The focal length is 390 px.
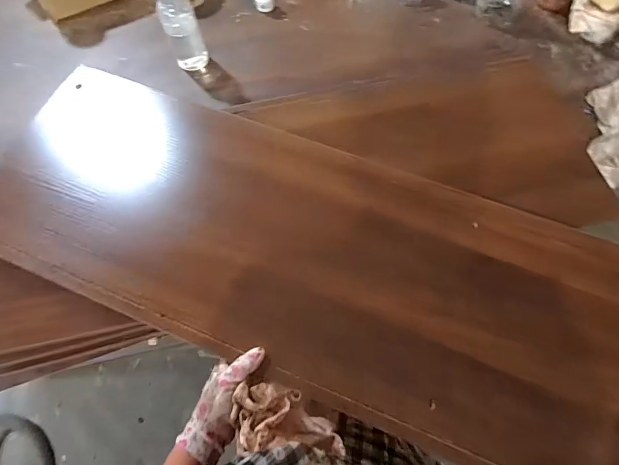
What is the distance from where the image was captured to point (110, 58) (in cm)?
83.1

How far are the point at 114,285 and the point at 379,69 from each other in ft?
2.274

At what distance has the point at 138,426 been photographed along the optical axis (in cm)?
126.1

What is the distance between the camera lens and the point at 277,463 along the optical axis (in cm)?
38.4

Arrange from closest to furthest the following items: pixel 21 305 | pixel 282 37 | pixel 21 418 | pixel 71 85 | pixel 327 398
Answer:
pixel 327 398
pixel 21 305
pixel 71 85
pixel 282 37
pixel 21 418

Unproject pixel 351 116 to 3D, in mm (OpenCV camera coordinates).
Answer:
(70, -197, 658)

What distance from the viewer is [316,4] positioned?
0.875 metres

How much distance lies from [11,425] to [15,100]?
99.8 cm

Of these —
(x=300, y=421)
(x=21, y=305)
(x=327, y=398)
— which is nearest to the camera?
(x=300, y=421)

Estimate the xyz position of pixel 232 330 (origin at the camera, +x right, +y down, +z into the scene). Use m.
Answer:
(-0.102, 0.129, 0.529)

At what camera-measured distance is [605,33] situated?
0.772 metres

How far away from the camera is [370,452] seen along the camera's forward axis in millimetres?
540

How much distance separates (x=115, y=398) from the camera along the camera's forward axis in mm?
1295

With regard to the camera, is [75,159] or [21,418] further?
[21,418]

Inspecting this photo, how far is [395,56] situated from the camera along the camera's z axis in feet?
2.822

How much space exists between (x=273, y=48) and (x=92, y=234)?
557mm

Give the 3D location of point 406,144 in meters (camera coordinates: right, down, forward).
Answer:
(0.164, -0.151, 0.667)

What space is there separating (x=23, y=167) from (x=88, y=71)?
0.749 feet

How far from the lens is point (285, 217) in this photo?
0.588m

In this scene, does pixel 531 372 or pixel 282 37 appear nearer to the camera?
pixel 531 372

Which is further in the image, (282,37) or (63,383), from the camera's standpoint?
(63,383)

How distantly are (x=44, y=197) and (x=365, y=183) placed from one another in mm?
482

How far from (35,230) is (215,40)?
0.541 m
